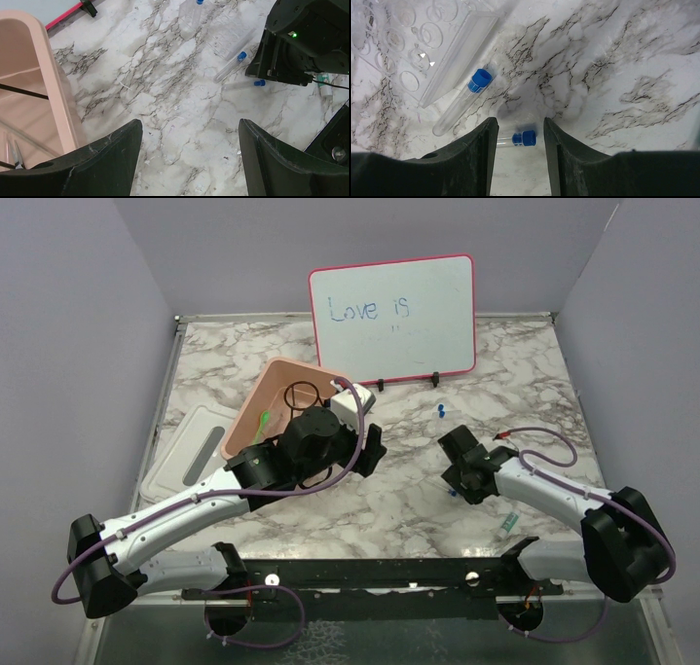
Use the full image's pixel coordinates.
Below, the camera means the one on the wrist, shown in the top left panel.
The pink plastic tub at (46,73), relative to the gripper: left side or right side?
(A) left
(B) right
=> A
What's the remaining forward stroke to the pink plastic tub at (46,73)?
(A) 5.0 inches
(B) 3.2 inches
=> B
